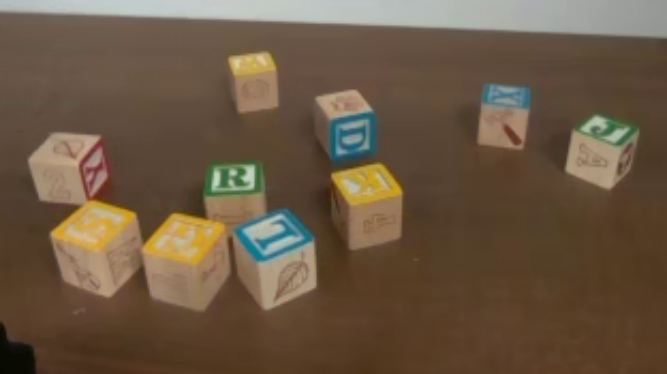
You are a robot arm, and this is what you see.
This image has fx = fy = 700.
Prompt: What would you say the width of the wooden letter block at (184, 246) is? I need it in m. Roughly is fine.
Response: Approx. 0.04 m.

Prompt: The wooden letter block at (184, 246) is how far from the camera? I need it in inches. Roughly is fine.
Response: Approx. 13 in.

